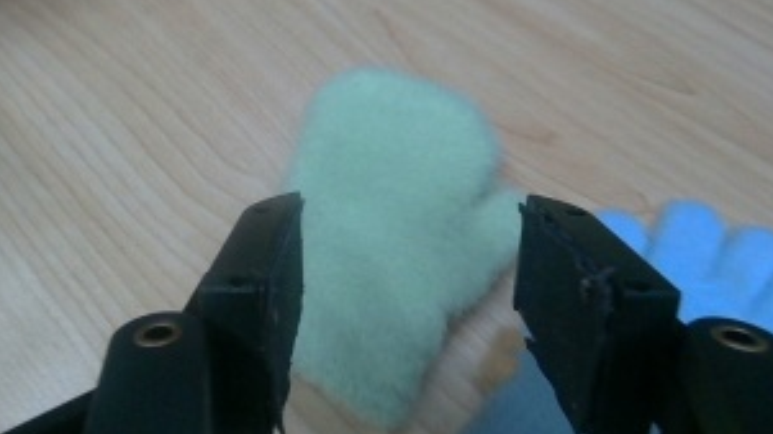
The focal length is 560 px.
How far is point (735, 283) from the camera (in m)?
0.172
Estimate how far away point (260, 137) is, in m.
0.213
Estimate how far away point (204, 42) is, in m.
0.239
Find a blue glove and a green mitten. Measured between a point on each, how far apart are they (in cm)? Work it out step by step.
Blue glove: at (743, 278), depth ≈ 17.4 cm
Green mitten: at (391, 242), depth ≈ 16.7 cm
Offset in the image plane ≈ 11.1 cm
Depth offset = 17.4 - 16.7 = 0.7 cm
Distance = sqrt(offset in the image plane^2 + depth offset^2) = sqrt(11.1^2 + 0.7^2) = 11.1 cm
